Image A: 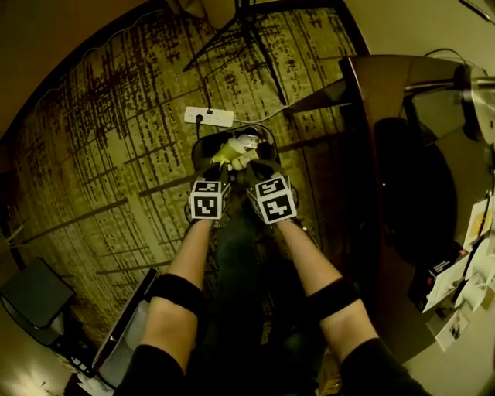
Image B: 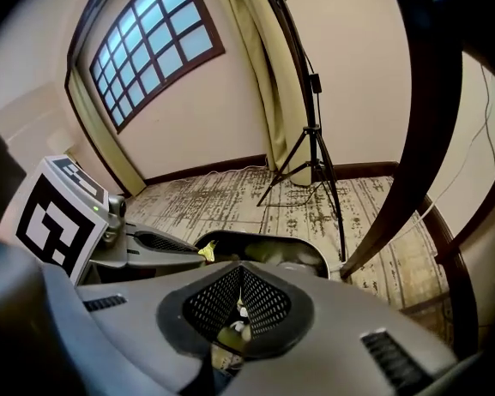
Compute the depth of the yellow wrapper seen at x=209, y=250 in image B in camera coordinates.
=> Roughly 163 mm from the viewpoint.
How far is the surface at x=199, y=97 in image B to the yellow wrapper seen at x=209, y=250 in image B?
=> Just about 1110 mm.
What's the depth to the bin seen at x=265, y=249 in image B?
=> 262 mm or so.
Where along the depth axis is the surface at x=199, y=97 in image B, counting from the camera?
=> The surface at x=199, y=97 in image B sits about 802 mm away.
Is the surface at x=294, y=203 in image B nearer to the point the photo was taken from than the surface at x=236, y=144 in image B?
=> yes
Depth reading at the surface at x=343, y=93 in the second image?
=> Looks like 445 mm.
